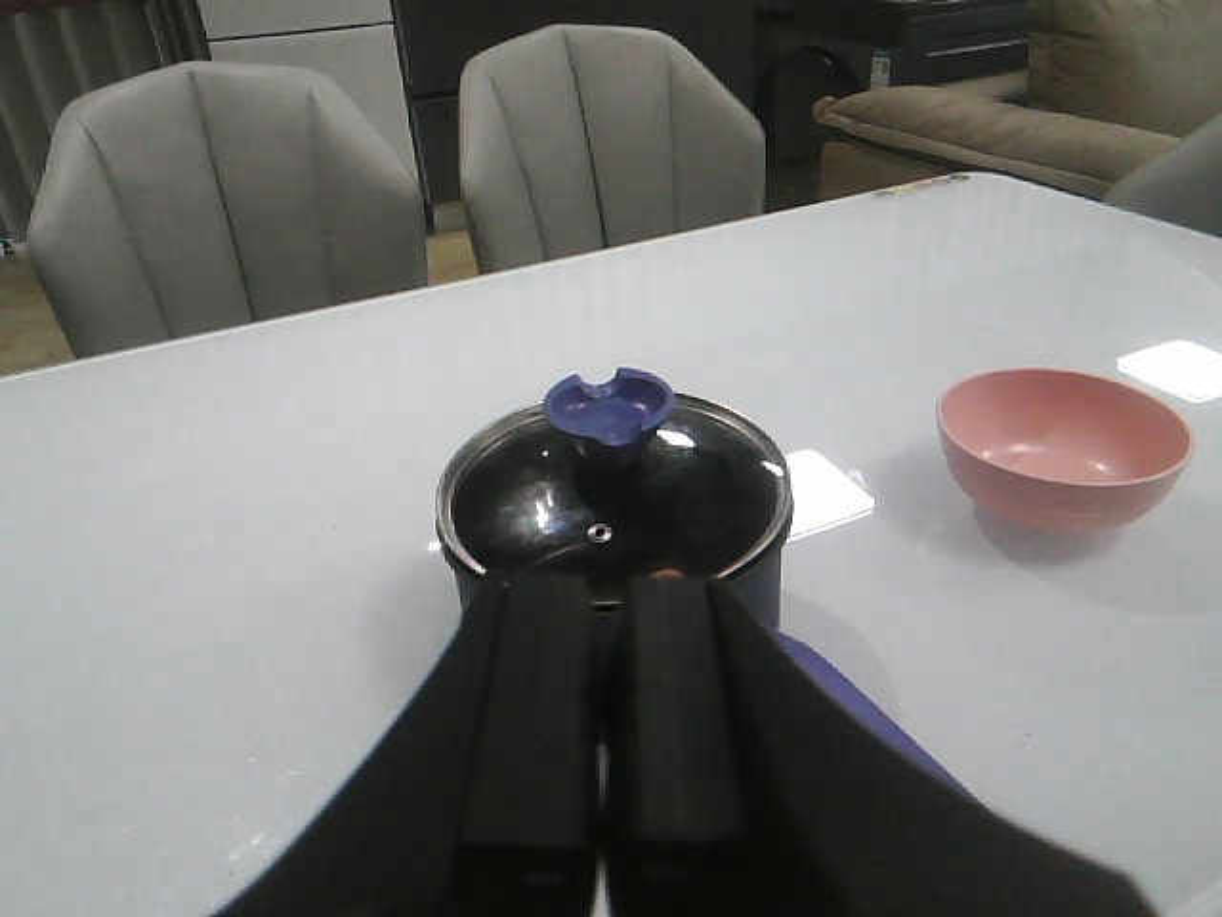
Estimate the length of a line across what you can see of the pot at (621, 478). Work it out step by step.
Actual span ≈ 16.8 cm
Opposite edges: (442, 481), (791, 503)
Span in the image = √((791 − 442)² + (503 − 481)²) = 350 px
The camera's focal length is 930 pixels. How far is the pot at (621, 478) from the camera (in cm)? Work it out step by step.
Depth = focal length × actual span ÷ span in the image = 930 × 16.8 ÷ 350 = 44.6 cm
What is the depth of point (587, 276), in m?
0.956
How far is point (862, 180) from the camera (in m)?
1.880
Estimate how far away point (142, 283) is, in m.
1.231
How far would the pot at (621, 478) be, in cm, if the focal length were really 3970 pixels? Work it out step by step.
Depth = focal length × actual span ÷ span in the image = 3970 × 16.8 ÷ 350 = 190.6 cm
